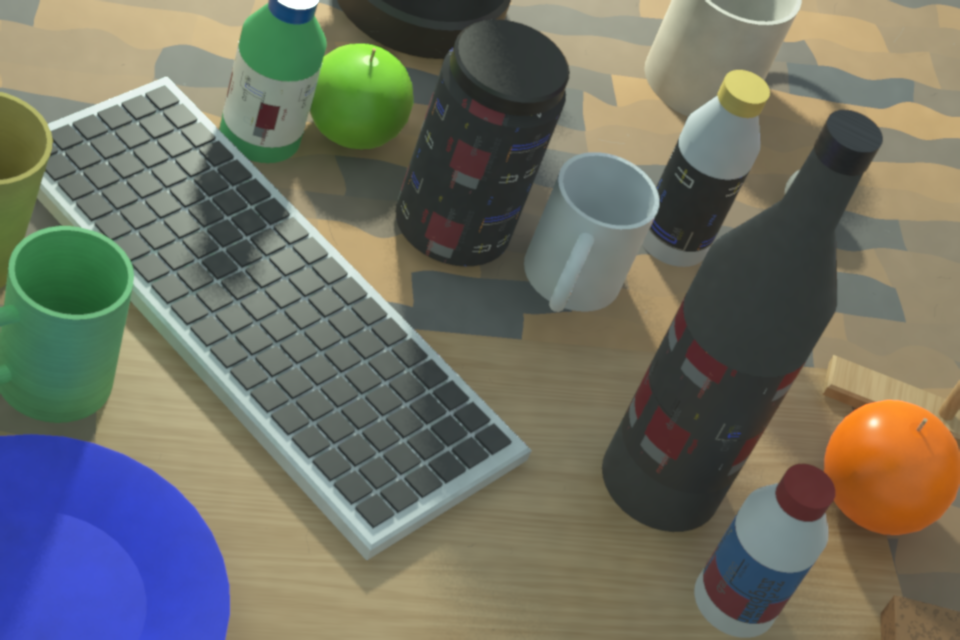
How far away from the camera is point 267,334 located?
119.6 cm

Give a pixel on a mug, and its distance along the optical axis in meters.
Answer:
(583,245), 1.233 meters

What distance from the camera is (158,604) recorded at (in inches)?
41.95

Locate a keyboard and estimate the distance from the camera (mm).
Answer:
[276, 318], 1202 mm

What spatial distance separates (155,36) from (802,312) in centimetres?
52.7

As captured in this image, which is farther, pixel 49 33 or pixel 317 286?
pixel 49 33

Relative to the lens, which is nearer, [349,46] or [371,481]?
[371,481]

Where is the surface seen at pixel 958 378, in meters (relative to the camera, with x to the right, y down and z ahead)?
(0.321, 0.039, 1.346)

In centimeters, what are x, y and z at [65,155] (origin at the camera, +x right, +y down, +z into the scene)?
(-25.8, -10.2, 124.7)

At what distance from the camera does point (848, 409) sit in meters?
1.300

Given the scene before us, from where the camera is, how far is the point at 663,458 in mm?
1152

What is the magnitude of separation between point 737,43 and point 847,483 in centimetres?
35.2

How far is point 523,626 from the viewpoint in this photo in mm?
1125

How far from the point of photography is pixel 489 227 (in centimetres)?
126.1

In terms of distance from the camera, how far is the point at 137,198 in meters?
1.235

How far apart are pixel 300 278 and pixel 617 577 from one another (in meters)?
0.266

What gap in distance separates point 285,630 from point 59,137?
364 millimetres

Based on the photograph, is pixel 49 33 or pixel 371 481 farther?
pixel 49 33

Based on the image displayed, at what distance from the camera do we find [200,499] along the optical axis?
1124 mm
